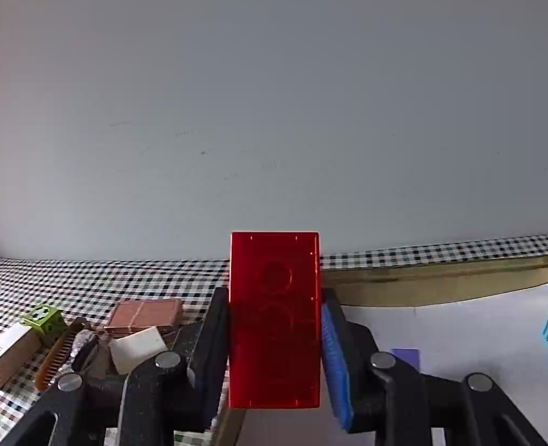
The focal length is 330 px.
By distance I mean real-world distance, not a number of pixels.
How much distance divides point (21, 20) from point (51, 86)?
0.131 metres

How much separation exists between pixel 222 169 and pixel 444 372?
0.293 meters

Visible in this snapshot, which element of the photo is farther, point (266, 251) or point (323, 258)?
point (323, 258)

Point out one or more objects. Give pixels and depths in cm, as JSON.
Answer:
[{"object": "worktop", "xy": [140, 271], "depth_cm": 38.6}, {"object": "red block", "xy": [274, 320], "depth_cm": 10.8}]

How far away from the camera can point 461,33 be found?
25.9 centimetres

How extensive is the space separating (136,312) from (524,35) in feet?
1.666

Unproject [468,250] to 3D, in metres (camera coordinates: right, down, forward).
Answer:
(0.225, 0.034, 0.334)

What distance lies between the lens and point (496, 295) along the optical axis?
0.246 meters

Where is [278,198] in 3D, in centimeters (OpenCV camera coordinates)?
(0.5, -2.6, 36.3)

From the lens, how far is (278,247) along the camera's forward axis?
4.37 inches

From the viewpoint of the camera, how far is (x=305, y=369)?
105 millimetres

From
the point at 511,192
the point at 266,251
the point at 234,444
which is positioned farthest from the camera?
the point at 511,192

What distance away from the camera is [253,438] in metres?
0.169

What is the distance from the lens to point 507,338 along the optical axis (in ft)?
0.668

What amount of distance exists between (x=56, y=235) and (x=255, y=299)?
46.5 centimetres

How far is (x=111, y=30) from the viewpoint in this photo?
0.993ft

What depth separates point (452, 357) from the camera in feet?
0.676

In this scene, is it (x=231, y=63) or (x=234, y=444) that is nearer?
(x=234, y=444)
